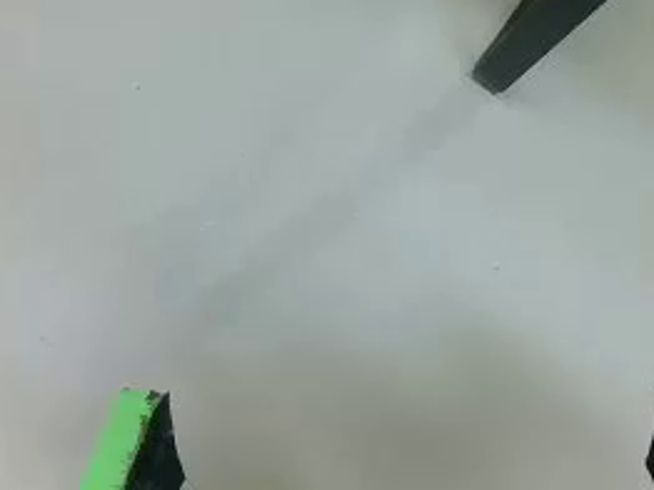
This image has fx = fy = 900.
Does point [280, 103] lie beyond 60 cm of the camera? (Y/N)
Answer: N
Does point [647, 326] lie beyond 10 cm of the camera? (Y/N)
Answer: Y
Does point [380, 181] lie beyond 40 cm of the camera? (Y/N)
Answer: N
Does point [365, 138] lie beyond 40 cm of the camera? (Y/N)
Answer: N
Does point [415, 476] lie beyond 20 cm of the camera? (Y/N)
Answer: Y
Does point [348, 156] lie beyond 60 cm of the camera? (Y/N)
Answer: N
